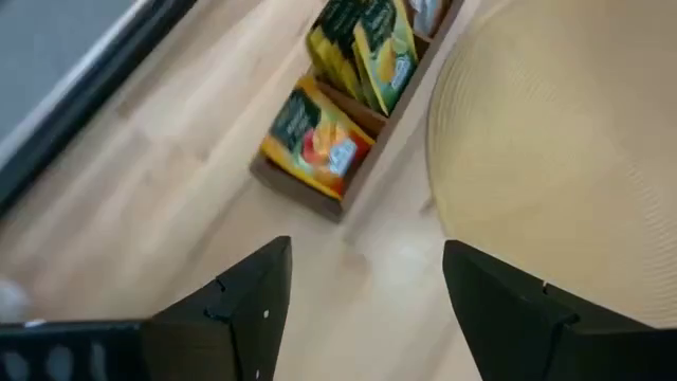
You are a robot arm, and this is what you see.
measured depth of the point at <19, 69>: 283 mm
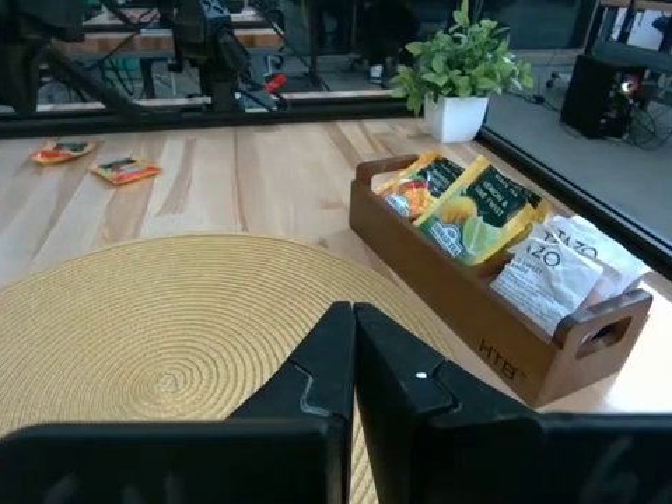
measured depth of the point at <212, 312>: 336 mm
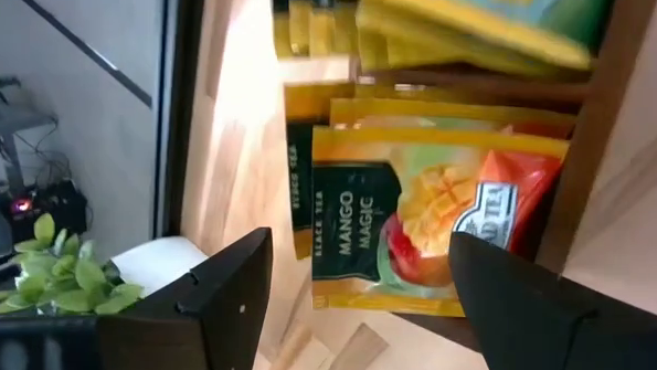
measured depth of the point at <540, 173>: 102 mm
